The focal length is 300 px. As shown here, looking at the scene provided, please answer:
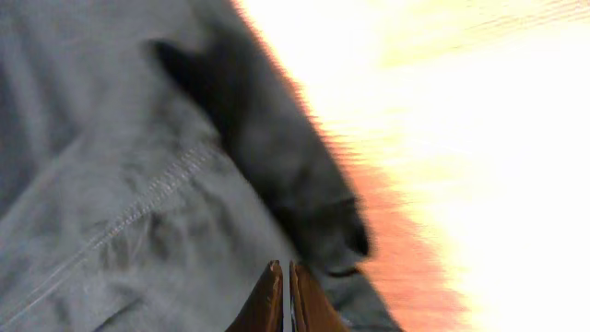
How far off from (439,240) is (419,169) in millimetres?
42

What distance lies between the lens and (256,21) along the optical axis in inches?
5.99

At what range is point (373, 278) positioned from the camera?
18.0 cm

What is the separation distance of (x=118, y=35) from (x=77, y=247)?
15.4cm

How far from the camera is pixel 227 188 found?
177mm

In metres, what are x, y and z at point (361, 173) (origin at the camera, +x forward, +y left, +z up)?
(0.162, -0.038, -0.005)

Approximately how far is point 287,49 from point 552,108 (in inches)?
4.89

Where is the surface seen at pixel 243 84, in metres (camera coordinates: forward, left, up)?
(0.160, 0.026, 0.043)

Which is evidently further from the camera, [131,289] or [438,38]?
[131,289]

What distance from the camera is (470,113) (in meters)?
0.140

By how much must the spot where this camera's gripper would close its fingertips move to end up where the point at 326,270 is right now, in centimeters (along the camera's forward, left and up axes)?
(8.5, -2.1, -2.9)

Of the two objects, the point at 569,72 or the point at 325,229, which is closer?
the point at 569,72

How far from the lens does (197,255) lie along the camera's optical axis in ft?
0.631

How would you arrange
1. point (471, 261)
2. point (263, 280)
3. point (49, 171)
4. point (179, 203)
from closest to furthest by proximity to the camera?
1. point (263, 280)
2. point (471, 261)
3. point (179, 203)
4. point (49, 171)

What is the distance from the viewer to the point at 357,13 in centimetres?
13.9

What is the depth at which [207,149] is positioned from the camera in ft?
0.574

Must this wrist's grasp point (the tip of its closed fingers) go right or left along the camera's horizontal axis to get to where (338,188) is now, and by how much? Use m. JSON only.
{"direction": "right", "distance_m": 0.026}

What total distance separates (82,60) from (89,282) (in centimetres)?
15.8

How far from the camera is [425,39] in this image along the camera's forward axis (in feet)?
0.444

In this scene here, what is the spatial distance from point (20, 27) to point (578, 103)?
0.310 metres

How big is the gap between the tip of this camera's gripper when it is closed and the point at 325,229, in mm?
81

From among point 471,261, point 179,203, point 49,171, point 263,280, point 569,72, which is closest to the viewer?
point 263,280

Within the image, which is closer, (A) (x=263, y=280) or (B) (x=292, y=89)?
(A) (x=263, y=280)

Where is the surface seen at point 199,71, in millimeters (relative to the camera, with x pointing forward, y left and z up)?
(166, 52, 52)

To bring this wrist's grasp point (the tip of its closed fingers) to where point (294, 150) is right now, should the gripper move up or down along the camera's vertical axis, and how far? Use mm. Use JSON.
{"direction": "up", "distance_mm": 43}

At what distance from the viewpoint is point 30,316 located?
0.243 m

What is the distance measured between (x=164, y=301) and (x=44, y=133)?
14.3 cm
